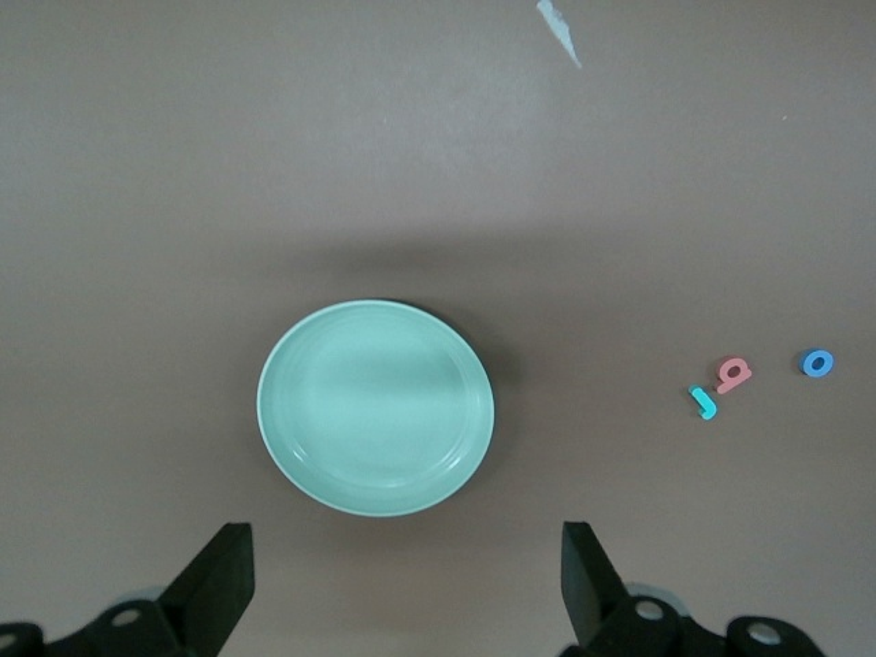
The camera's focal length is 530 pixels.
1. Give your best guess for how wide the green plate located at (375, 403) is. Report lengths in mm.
around 198 mm
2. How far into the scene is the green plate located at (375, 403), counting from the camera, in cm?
around 46.3 cm
